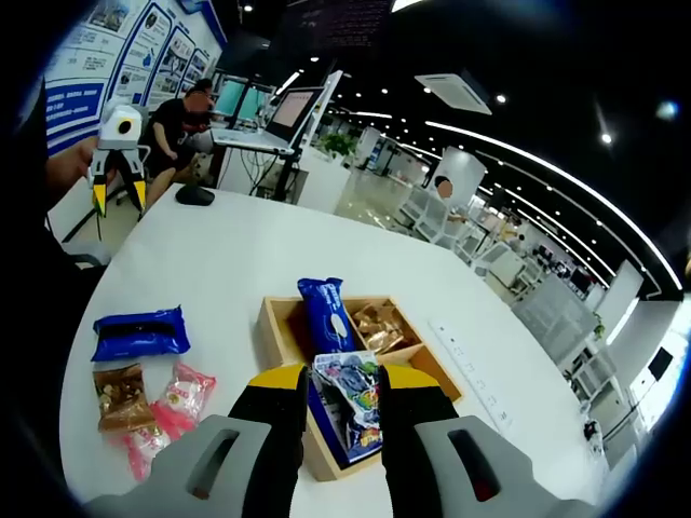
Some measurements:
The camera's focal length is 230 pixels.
1. how far away is the candy packet at (x=351, y=400) from the camera in this shot
Measure in centimetres.
15.2
2. How far back from pixel (x=384, y=288) is pixel (x=527, y=273) along the optical axis, in centimetres?
331.4
3. am i right that pixel (x=469, y=298) is further from camera than pixel (x=261, y=217)
yes
